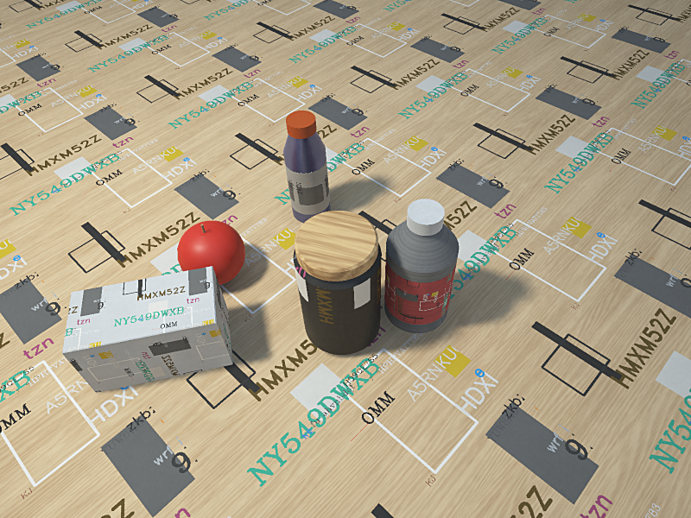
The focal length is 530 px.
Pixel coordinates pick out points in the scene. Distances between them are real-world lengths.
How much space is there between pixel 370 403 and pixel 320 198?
0.23 metres

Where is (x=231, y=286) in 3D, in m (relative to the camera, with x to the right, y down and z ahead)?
(-0.120, 0.029, 0.561)

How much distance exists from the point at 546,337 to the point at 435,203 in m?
0.18

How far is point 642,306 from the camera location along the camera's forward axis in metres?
0.52

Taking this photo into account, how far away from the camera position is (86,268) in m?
0.58

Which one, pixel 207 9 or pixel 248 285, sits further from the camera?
pixel 207 9

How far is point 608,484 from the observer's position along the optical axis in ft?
1.37

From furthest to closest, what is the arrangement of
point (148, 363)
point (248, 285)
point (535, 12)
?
1. point (535, 12)
2. point (248, 285)
3. point (148, 363)

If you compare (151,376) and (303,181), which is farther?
(303,181)

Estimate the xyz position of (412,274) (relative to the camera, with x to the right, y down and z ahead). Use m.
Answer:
(0.056, 0.013, 0.449)

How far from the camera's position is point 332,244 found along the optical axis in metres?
0.42

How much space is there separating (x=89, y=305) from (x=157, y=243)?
0.15 m

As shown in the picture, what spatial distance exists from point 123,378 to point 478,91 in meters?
0.61

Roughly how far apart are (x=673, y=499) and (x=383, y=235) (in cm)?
35.2

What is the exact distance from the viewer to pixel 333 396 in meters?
0.47

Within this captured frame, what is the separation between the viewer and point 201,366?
1.608 ft

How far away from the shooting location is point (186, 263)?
523 millimetres

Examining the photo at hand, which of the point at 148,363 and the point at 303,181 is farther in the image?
the point at 303,181

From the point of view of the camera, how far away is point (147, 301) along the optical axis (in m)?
0.46

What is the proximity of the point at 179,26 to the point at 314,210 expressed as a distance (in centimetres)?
56.2

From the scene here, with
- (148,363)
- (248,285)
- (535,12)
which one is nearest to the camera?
(148,363)

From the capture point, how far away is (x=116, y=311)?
1.499 ft

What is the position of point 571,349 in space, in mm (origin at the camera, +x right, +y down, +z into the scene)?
(210, 84, 497)
